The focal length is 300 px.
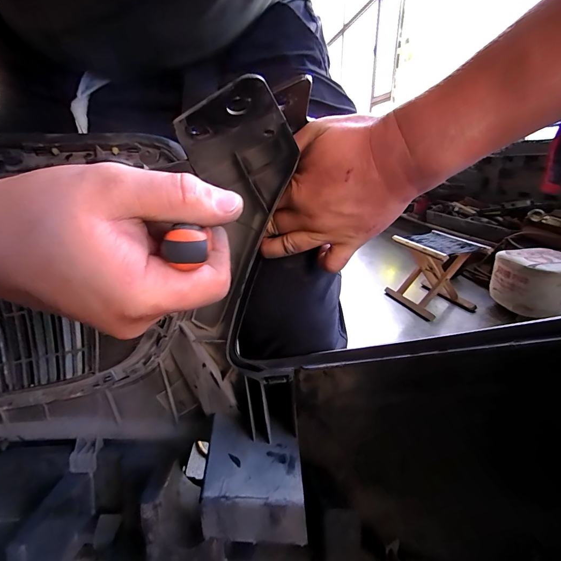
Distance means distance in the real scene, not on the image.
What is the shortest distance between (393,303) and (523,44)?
1364 mm

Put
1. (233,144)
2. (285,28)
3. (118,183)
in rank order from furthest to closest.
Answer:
(285,28) > (233,144) > (118,183)

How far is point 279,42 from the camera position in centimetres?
30.0

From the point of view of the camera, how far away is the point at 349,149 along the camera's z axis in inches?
8.94

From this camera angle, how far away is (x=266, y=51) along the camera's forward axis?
0.997 feet

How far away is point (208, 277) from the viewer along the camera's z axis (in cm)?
16.7

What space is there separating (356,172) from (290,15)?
0.193 m

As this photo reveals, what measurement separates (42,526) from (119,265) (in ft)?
1.321

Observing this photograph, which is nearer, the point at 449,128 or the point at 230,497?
the point at 449,128

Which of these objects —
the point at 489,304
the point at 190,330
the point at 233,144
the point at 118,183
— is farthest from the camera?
the point at 489,304

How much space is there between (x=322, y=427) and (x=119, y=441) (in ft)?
0.970

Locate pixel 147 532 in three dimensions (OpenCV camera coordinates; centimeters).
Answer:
(-13.5, 25.6, 30.2)

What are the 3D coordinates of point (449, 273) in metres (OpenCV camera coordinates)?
(0.769, -0.033, 1.350)

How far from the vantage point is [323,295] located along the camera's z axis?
0.314 meters

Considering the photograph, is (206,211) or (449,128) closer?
(206,211)

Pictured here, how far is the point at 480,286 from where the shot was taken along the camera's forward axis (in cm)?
158.3

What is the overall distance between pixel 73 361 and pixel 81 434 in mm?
138

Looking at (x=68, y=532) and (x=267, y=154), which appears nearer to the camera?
(x=267, y=154)

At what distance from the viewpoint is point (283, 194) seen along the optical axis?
0.862 feet

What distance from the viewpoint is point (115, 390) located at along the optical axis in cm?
43.4

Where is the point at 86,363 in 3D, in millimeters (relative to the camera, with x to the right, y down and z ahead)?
(-247, 106, 380)

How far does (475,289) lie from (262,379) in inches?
64.38

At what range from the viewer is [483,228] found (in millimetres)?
1918
